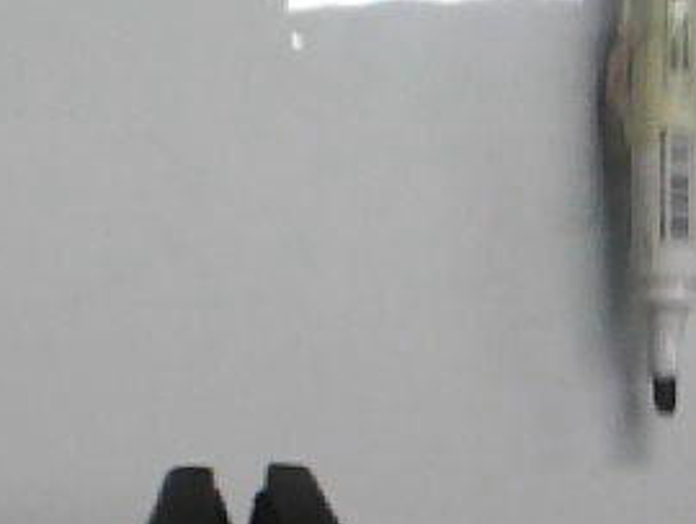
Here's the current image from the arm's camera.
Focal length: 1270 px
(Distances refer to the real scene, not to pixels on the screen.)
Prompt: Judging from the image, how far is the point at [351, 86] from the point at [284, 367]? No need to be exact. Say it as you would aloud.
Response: seven centimetres

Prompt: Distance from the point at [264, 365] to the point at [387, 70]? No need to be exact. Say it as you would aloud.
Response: eight centimetres

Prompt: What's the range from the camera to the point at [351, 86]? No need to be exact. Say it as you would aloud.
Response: thirty-one centimetres

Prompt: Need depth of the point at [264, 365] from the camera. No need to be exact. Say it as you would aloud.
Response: twenty-nine centimetres

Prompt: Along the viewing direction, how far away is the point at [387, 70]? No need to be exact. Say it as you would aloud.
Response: thirty-one centimetres

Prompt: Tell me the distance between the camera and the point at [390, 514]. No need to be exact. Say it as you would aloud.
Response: twenty-eight centimetres

